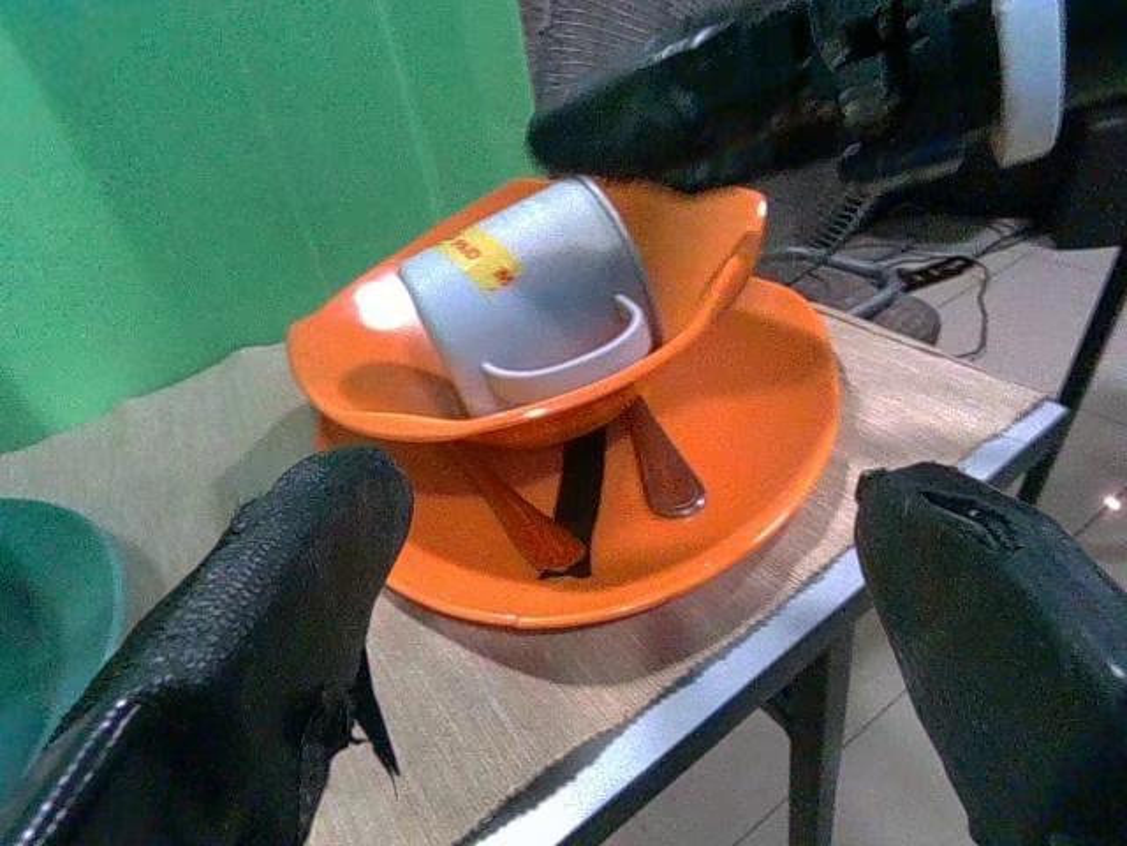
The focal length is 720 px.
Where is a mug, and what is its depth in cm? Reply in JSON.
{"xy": [534, 307], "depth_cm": 24.3}
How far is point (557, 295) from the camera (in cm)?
24.4
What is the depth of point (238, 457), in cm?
32.5
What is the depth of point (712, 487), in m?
0.246
